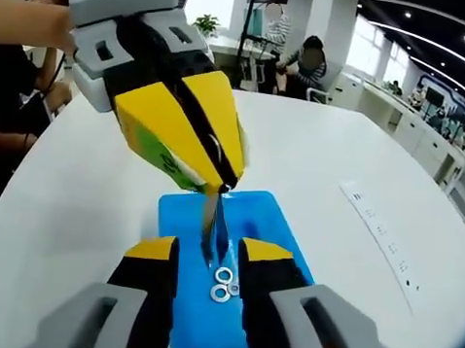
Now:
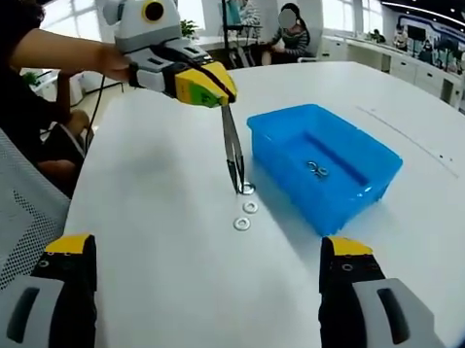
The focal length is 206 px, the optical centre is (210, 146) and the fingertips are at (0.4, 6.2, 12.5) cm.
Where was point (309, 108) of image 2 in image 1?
[264, 196]
